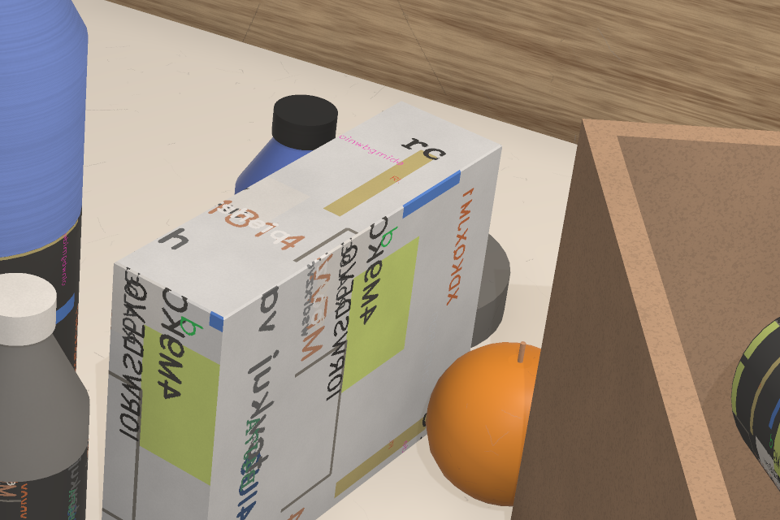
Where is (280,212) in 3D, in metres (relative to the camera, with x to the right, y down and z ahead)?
(-0.046, -0.020, 0.904)

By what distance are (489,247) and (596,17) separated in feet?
0.617

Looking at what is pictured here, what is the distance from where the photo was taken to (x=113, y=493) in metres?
0.918

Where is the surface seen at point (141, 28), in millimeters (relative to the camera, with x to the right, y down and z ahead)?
(-158, -147, 1363)

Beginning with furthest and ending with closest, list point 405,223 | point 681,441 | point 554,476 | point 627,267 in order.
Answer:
point 405,223 > point 554,476 > point 627,267 > point 681,441

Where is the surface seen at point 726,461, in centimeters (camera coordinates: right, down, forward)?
(14.8, 8.8, 94.0)

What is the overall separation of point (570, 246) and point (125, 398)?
19.4 centimetres

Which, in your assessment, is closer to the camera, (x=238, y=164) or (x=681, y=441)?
(x=681, y=441)

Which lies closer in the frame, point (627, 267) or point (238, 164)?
point (627, 267)

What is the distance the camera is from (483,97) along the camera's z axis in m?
1.309

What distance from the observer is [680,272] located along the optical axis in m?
0.884

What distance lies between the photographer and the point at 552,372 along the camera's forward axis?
34.96 inches

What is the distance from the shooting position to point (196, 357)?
851mm

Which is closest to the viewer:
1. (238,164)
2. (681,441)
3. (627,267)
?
(681,441)

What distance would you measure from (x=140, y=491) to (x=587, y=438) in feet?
0.675

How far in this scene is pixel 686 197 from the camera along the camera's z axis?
865 mm

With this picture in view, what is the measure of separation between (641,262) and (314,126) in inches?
10.13

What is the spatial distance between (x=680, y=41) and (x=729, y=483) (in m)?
0.368

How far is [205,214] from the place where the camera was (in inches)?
35.30

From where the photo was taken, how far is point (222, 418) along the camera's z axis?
0.863 m

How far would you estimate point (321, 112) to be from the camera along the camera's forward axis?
99.6 centimetres

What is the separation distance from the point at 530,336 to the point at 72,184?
13.18 inches
